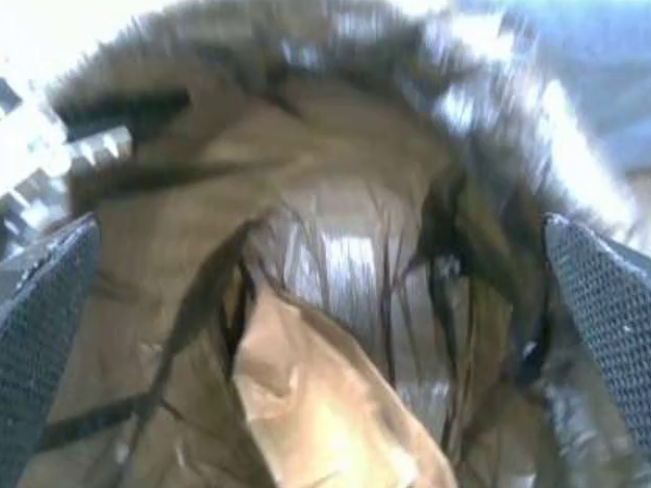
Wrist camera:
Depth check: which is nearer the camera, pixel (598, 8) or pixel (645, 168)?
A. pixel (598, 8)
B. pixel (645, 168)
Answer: A.
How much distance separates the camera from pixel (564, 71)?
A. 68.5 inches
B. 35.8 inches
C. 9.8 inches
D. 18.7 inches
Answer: D.
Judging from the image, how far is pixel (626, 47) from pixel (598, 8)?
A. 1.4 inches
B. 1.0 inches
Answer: A.
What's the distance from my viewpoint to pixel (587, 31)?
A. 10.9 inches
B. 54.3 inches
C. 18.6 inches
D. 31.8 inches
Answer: C.
